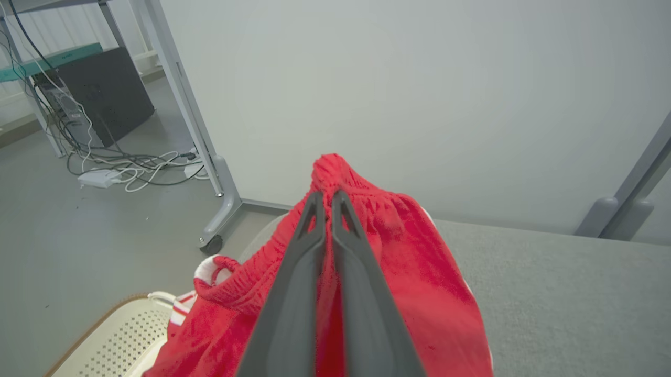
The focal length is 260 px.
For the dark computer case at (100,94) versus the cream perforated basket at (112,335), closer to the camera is the cream perforated basket.
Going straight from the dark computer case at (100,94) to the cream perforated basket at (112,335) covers 144.0 centimeters.
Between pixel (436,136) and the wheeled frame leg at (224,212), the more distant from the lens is the wheeled frame leg at (224,212).
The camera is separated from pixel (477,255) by 29.1 centimeters.
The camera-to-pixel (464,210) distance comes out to 62.4 centimeters.
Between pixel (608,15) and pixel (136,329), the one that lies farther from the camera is pixel (136,329).
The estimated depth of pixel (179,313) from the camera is 24.6 centimeters.
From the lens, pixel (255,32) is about 51.8 centimeters away.
